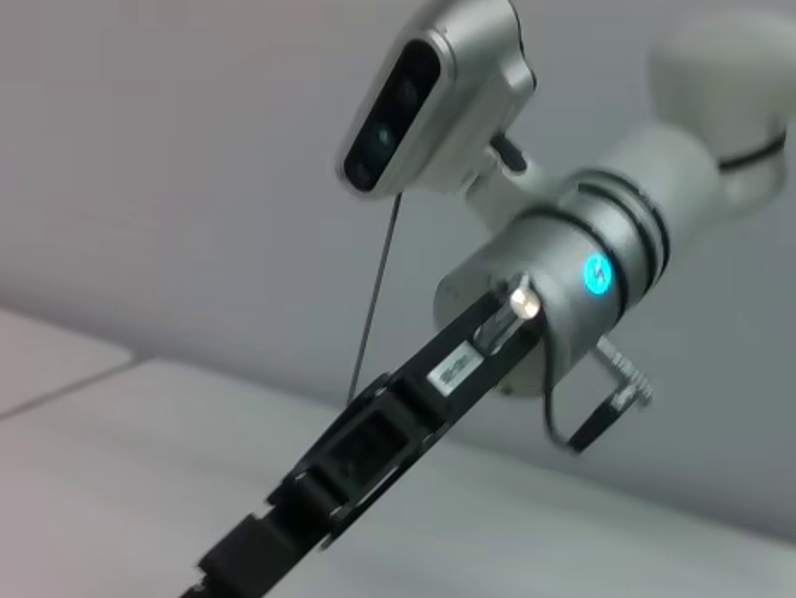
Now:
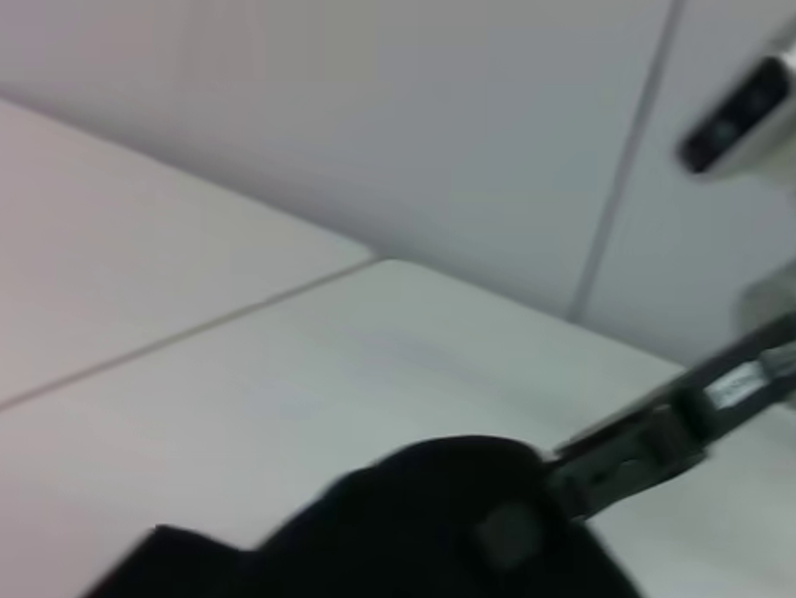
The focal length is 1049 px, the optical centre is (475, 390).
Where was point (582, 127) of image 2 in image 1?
[336, 219]
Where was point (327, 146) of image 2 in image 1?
[77, 251]
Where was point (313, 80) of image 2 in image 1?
[57, 186]
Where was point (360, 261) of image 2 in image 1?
[115, 366]
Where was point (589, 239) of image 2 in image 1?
[355, 327]
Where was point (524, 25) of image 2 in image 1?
[269, 124]
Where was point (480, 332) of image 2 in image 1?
[247, 427]
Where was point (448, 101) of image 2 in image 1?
[200, 200]
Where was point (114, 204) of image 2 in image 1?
out of view
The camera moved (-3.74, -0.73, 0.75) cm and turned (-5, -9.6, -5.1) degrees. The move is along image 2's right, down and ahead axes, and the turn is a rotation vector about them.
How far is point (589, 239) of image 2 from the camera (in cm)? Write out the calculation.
In image 1: (355, 327)
Lens distortion: small
With the camera's turn undone = (355, 327) rotated by (5, 9.6, 5.1) degrees = (541, 232)
Parallax in x = 541 - 589 = -48 px
Pixels from centre = 541 - 475 = 66 px
Depth = (focal length * move right - pixels from centre * move ahead) / parallax = (1049 * (-3.74) - 66 * 0.75) / (-48) = (-3923.26 - 49.5) / (-48) = -3972.76 / (-48) = 82.8 cm
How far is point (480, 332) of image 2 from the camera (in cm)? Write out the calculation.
In image 1: (247, 427)
Lens distortion: small
With the camera's turn undone = (247, 427) rotated by (5, 9.6, 5.1) degrees = (428, 323)
Parallax in x = 428 - 480 = -52 px
Pixels from centre = 428 - 475 = -47 px
Depth = (focal length * move right - pixels from centre * move ahead) / parallax = (1049 * (-3.74) - (-47) * 0.75) / (-52) = (-3923.26 - (-35.25)) / (-52) = -3888.01 / (-52) = 74.8 cm
